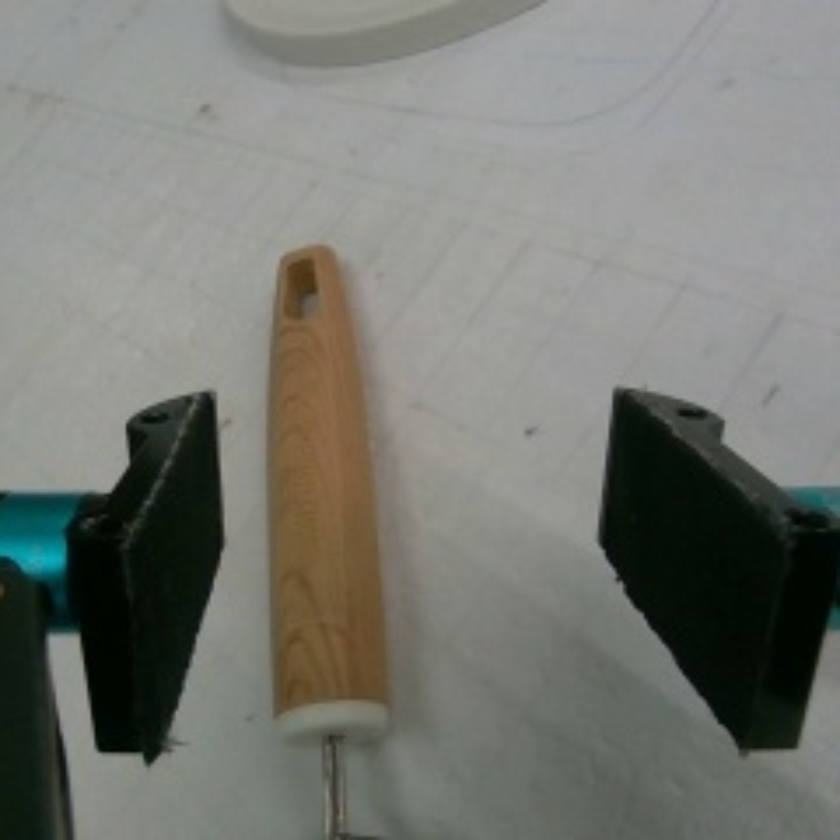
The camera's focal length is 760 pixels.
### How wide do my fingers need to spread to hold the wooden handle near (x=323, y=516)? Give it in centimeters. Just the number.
2.1

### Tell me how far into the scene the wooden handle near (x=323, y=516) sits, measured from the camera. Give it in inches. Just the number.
6.1

